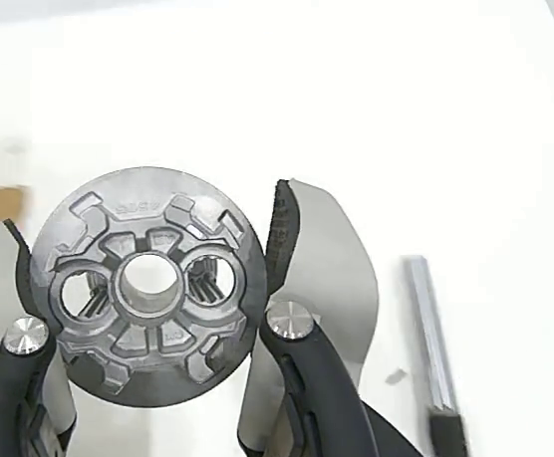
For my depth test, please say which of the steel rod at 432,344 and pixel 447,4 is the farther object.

pixel 447,4

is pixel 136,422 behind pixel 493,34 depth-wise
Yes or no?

no

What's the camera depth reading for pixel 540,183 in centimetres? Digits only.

33.6

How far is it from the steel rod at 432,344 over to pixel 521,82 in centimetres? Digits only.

21.1

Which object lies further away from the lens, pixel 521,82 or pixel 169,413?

pixel 521,82

